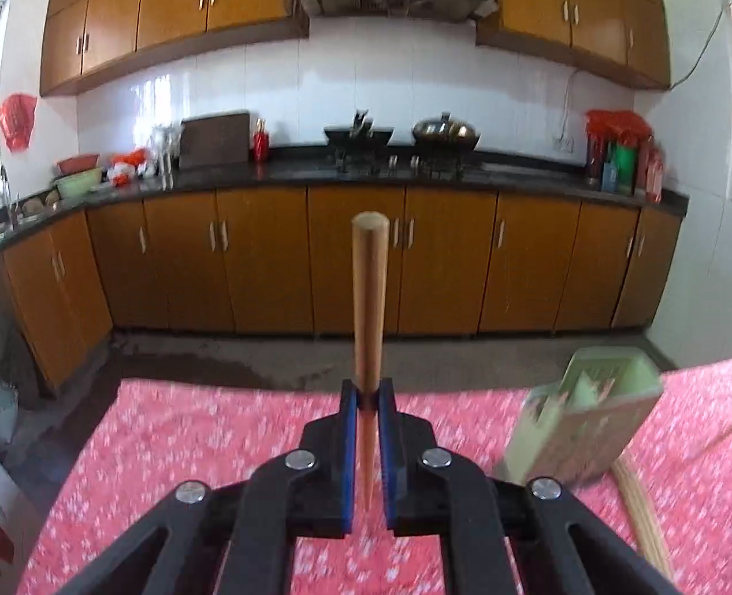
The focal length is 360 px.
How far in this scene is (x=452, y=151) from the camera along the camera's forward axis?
57.06 inches

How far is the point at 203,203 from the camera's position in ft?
4.306

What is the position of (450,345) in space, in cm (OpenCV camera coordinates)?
(39.9, 22.3, 162.7)

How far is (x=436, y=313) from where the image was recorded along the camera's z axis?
1.553m

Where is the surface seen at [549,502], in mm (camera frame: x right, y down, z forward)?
(39, 44, 59)

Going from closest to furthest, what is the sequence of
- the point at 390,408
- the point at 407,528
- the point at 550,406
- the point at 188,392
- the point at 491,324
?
the point at 407,528 < the point at 390,408 < the point at 550,406 < the point at 188,392 < the point at 491,324

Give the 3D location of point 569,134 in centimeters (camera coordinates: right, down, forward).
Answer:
(119.0, -96.0, 167.8)

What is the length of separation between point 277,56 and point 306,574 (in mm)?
2038

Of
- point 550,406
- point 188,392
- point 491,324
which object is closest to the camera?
point 550,406

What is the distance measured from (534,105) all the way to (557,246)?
0.891 m

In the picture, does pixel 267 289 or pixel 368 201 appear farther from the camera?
pixel 267 289

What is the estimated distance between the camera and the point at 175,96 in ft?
5.219

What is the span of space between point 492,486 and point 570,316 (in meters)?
1.803

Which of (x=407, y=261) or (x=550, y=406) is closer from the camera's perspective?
(x=550, y=406)

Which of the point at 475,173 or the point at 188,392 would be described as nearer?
the point at 188,392

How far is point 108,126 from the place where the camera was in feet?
5.326

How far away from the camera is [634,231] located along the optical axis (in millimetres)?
1347

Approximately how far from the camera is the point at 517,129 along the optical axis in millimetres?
1693

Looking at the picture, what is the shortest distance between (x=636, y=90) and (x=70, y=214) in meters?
3.252

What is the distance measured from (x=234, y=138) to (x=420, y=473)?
1944mm

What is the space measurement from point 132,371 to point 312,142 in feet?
4.813

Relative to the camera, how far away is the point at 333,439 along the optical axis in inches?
3.44

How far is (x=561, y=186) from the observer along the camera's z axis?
1.349m
